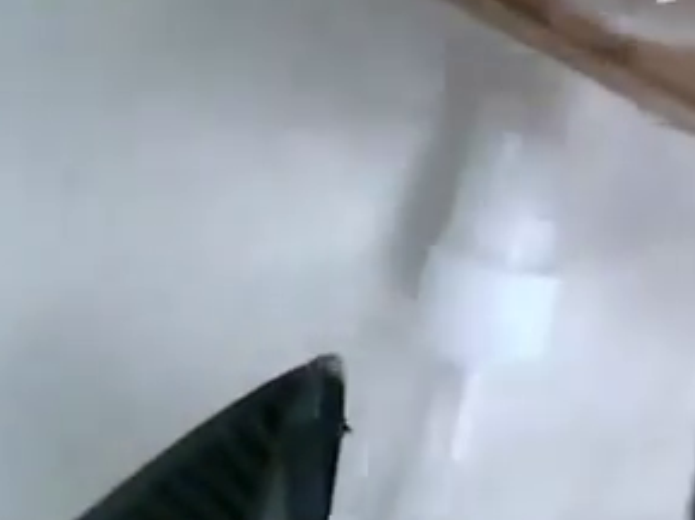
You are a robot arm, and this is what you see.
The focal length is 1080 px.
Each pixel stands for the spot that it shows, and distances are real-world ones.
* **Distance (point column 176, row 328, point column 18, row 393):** 3 centimeters
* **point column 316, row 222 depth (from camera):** 19 centimeters
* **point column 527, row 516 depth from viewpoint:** 19 centimeters
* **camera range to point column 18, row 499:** 21 centimeters
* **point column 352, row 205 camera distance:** 19 centimeters
